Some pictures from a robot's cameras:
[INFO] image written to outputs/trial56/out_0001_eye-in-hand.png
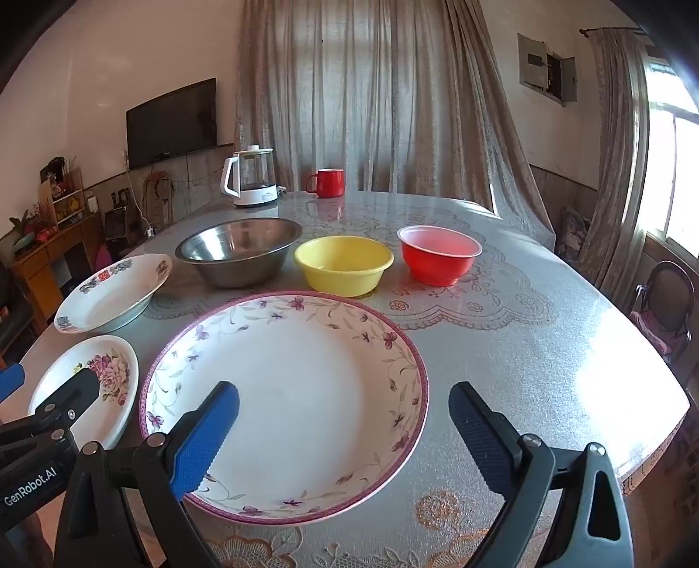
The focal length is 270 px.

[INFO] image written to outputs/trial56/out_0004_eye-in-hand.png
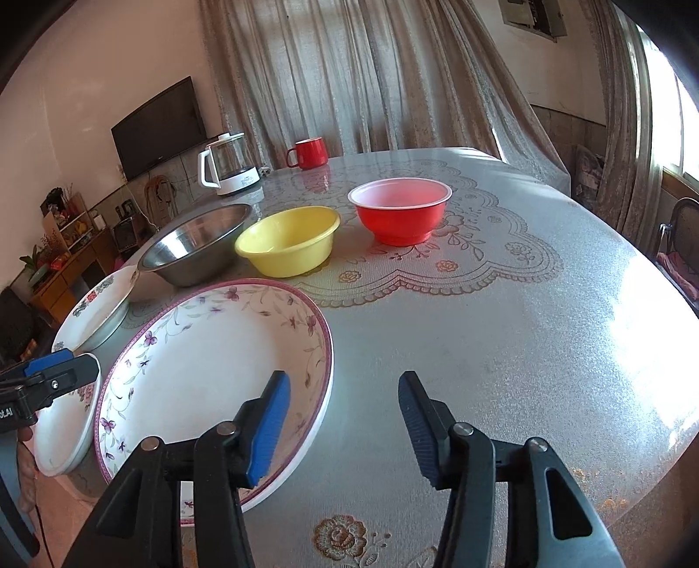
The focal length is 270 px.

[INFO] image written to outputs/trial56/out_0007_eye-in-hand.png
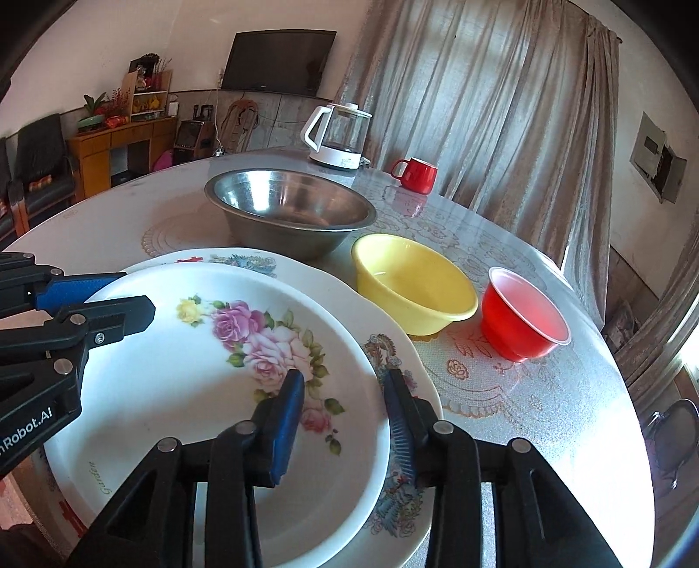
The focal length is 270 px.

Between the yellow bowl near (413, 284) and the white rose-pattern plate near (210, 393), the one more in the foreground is the white rose-pattern plate.
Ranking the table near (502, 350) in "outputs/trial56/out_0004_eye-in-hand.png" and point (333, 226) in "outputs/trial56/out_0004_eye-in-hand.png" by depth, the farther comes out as point (333, 226) in "outputs/trial56/out_0004_eye-in-hand.png".
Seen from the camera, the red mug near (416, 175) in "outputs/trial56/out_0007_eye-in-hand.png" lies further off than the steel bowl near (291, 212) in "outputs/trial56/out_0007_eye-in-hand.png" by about 333 millimetres.
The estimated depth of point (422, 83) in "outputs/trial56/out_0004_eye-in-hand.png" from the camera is 1226 millimetres.
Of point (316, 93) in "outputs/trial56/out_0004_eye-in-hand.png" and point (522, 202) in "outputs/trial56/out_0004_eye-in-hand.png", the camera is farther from point (316, 93) in "outputs/trial56/out_0004_eye-in-hand.png".
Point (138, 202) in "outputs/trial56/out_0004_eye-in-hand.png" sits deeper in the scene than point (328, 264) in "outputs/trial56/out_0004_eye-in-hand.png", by 1589 millimetres.
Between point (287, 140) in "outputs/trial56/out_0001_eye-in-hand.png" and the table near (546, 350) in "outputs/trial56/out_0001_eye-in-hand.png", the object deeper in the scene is point (287, 140) in "outputs/trial56/out_0001_eye-in-hand.png".
